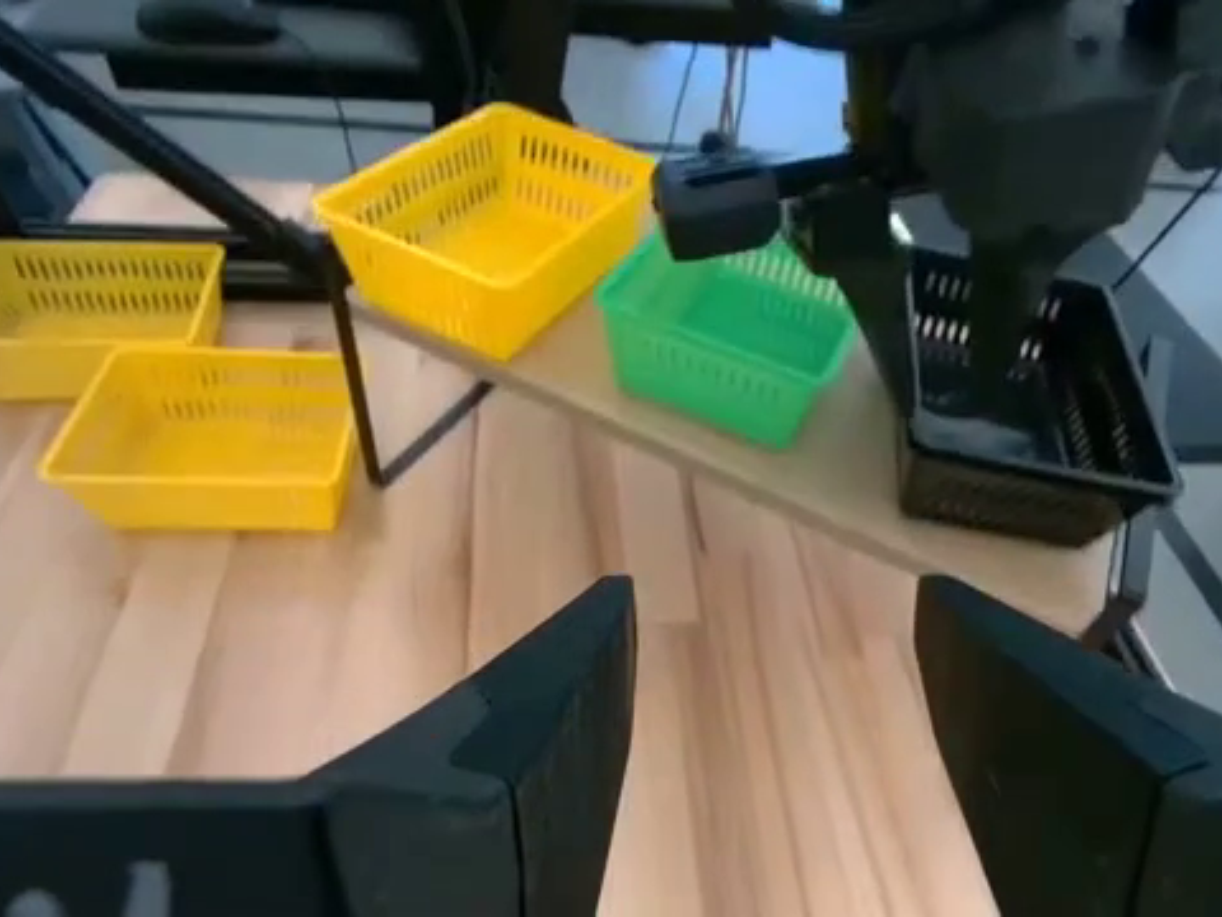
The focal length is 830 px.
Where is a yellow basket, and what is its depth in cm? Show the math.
Position in the image: (492, 217)
Edges: (367, 301), (640, 152)
Size in the image = sqrt((640 - 367)^2 + (301 - 152)^2) = 311 px
Physical size ≈ 16.7 cm
Depth = focal length * physical size / size in the image = 830 * 16.7 / 311 = 44.6 cm
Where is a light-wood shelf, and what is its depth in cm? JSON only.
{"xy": [849, 477], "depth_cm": 39.0}
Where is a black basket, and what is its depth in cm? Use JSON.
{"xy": [1078, 439], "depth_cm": 40.2}
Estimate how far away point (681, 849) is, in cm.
40.5
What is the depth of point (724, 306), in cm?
47.6
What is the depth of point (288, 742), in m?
0.411
